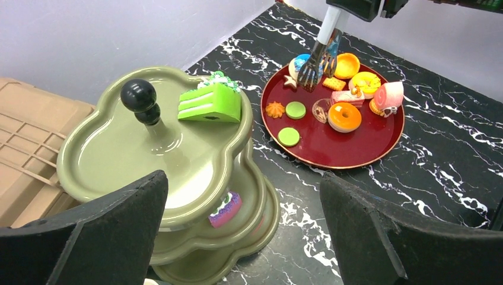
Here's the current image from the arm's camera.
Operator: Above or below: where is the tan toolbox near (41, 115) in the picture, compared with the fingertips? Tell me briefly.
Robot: The tan toolbox near (41, 115) appears above the fingertips in the picture.
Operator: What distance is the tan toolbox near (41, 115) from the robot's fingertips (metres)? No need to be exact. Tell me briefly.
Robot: I'd put it at 0.34 m.
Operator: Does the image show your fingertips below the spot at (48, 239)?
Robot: No.
